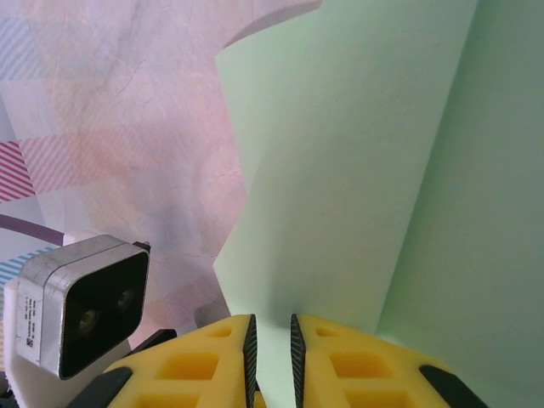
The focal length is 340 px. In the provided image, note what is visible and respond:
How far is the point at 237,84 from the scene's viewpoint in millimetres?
106

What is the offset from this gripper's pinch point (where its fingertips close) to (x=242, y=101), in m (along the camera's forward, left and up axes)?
(0.014, 0.010, 0.068)

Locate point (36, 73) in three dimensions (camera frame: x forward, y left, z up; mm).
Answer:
(283, 198, 113)

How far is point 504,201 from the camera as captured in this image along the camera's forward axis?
63 mm

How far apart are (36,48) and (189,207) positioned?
219 millimetres

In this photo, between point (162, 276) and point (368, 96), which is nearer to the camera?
point (368, 96)

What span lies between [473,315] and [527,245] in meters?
0.02

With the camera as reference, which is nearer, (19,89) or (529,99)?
(529,99)

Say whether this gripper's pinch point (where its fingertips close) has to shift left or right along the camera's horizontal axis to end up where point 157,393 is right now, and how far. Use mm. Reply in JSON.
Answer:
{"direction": "left", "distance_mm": 20}

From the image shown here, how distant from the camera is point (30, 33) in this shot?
0.26 metres

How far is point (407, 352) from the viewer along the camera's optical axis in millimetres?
67

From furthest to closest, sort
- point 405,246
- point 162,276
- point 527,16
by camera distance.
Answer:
point 162,276, point 405,246, point 527,16

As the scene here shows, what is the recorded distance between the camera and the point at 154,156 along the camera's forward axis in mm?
165

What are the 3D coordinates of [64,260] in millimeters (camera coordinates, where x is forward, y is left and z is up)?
(119, 73, -20)

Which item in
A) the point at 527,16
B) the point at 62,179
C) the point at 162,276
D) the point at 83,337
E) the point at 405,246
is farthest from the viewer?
the point at 62,179

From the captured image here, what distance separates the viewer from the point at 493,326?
7.1 cm

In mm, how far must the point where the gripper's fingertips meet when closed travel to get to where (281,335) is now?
12

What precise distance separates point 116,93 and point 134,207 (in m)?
0.07

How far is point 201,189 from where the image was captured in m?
0.14

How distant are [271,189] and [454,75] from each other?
0.05 metres

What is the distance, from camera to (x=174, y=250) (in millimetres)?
179

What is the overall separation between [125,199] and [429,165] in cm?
19.0

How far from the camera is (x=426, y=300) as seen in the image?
8.1 cm

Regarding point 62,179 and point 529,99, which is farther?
point 62,179

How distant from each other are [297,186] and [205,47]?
6.3 centimetres

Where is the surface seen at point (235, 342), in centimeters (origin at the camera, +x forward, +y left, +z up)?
(7.2, 0.7, -3.0)

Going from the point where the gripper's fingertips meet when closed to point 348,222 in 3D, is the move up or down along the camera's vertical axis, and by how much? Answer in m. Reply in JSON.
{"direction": "up", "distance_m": 0.031}
